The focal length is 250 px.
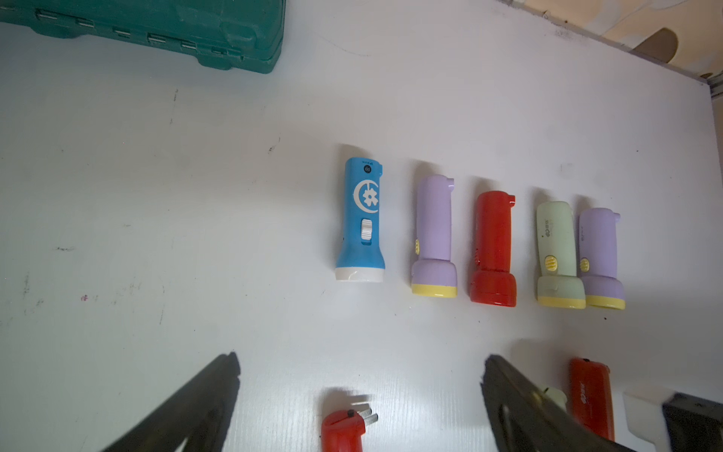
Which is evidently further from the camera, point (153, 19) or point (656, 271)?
point (656, 271)

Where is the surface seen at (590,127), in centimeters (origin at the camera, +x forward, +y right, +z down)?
(39.0, 35.7, -14.3)

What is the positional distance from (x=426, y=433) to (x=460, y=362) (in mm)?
77

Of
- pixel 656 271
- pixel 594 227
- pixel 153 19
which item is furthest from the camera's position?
pixel 656 271

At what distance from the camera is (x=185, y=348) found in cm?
22.0

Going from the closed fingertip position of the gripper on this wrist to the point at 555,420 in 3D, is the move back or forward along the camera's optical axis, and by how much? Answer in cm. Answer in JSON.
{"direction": "back", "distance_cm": 3.2}

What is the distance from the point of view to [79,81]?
223 millimetres

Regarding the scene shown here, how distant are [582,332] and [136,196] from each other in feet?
1.751

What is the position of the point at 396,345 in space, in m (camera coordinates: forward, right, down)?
(0.268, 0.038, 0.119)

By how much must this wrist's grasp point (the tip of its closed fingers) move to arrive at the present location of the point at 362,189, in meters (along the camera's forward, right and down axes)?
(0.150, 0.001, -0.083)

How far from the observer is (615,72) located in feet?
1.388

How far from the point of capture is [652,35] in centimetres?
44.6

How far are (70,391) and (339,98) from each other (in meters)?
0.340

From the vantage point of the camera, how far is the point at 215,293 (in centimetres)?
23.1

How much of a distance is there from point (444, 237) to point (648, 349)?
1.245ft

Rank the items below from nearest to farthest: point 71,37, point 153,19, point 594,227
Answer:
1. point 153,19
2. point 71,37
3. point 594,227

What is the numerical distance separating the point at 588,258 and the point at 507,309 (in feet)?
0.430

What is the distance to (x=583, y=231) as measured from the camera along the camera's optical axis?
34.0 cm

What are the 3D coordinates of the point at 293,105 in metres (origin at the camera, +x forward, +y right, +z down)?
(0.271, -0.072, -0.121)

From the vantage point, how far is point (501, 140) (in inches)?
13.40

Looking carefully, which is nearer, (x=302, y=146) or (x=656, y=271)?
(x=302, y=146)

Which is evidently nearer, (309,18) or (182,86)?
(182,86)

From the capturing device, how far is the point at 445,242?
26.1 cm

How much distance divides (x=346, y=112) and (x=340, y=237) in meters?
0.134

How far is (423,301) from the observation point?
0.283 m

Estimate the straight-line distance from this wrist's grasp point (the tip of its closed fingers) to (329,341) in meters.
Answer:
0.169

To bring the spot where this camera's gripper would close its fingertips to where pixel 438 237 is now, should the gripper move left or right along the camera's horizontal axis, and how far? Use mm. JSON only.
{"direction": "right", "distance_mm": 81}
